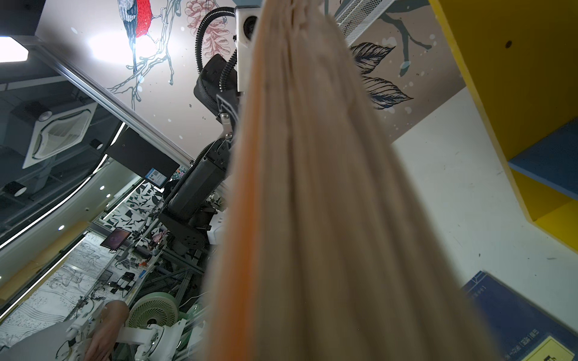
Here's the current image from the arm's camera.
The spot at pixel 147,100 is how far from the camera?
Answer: 668 mm
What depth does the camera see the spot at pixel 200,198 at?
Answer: 422 mm
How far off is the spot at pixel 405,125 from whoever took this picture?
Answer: 701 mm
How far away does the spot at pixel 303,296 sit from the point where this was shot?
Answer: 83 mm
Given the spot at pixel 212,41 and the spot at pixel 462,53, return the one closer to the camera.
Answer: the spot at pixel 462,53
